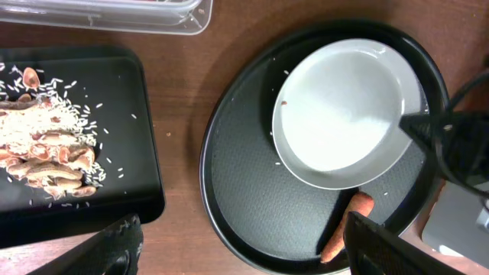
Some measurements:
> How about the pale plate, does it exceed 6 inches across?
yes
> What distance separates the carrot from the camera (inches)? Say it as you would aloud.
fourteen inches
